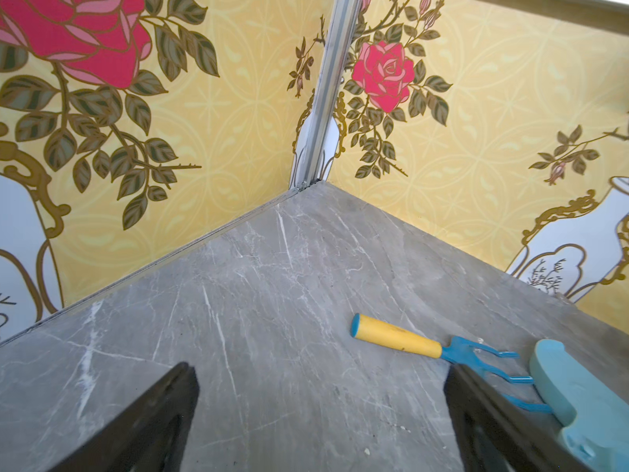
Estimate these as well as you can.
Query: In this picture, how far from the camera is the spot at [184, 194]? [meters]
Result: 0.364 m
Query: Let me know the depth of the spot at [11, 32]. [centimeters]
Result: 17.4 cm
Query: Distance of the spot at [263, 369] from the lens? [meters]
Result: 0.247 m
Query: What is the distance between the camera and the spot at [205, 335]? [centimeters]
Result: 25.9 cm
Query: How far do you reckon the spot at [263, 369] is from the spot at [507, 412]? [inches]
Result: 8.5 in
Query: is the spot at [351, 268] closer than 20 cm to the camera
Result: no
